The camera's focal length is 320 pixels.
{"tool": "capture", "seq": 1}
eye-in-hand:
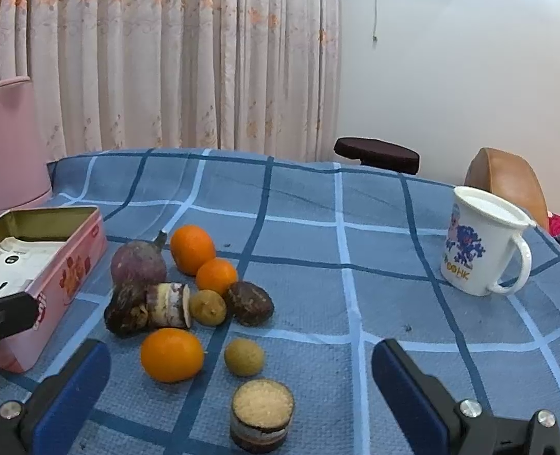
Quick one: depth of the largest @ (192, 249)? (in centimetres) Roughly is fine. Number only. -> 27
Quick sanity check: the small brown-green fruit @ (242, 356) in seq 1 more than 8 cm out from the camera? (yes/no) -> Yes.
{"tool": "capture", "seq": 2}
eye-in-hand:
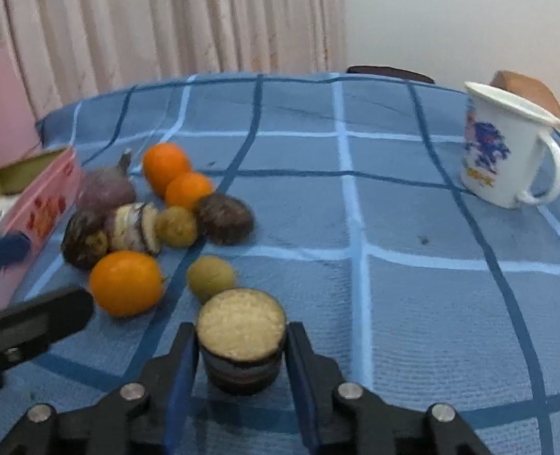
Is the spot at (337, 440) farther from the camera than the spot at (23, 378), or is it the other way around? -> spot at (23, 378)
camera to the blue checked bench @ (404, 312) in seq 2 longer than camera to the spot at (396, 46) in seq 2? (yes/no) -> No.
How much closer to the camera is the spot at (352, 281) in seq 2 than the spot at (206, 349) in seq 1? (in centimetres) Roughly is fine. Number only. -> 4
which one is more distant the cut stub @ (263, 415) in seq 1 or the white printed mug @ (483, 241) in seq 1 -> white printed mug
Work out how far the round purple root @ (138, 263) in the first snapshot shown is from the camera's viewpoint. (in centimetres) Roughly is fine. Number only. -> 23
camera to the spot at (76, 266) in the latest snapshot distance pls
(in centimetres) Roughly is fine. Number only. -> 17
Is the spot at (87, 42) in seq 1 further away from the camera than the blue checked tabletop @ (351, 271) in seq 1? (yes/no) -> Yes.
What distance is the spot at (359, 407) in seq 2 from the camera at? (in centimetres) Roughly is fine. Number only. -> 7
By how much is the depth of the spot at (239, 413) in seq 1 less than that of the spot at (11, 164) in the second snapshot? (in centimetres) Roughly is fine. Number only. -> 13
